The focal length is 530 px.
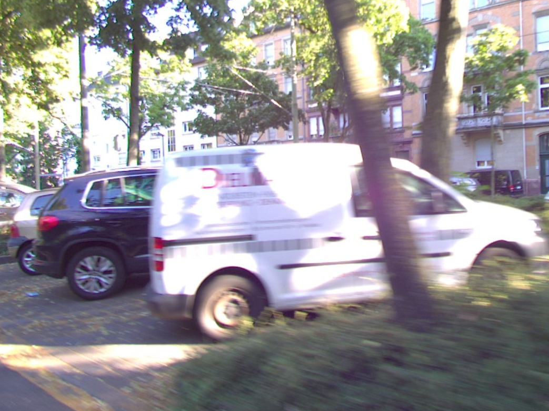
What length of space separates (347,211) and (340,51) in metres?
2.04

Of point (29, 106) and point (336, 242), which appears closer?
point (336, 242)

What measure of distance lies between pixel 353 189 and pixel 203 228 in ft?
4.64

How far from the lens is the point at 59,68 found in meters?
29.8

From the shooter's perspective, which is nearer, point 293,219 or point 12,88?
point 293,219

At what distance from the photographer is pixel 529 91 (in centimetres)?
1978

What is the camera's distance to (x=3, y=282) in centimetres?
923

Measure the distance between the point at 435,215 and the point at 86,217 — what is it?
179 inches

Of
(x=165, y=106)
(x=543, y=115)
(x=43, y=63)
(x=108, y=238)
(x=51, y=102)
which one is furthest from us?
(x=165, y=106)

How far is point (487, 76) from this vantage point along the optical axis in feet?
113

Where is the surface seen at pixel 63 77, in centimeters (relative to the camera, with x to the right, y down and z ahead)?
(-1063, -639, 2851)

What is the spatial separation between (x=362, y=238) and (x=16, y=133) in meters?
61.0

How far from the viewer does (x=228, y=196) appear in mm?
4904

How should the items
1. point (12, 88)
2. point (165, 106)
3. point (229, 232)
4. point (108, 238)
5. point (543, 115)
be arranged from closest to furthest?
1. point (229, 232)
2. point (108, 238)
3. point (543, 115)
4. point (12, 88)
5. point (165, 106)

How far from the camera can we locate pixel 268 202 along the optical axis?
4.89 m

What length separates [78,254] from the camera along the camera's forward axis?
7.13m

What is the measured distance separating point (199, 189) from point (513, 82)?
17.9m

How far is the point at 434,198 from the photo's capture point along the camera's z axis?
16.4 ft

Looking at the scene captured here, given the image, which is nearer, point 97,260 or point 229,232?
point 229,232

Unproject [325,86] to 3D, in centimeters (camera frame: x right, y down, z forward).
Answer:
(289, -661, 2976)

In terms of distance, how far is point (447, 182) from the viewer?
5.16 metres

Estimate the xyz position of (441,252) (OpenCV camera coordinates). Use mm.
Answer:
(1622, 454, 4968)

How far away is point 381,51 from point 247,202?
6.96ft
